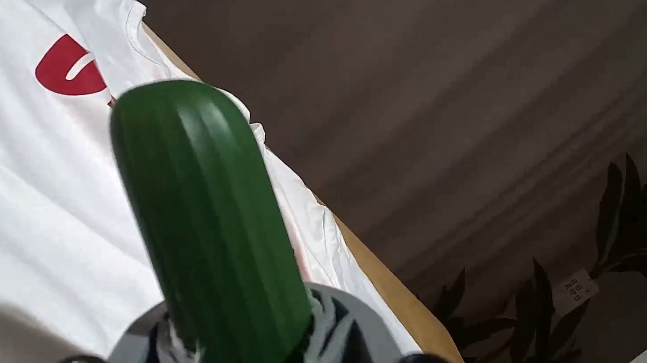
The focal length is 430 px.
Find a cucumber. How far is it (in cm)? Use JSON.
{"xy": [213, 217], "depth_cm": 8.2}
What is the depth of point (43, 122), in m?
0.201
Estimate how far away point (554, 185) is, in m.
1.252
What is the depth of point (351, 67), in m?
1.096
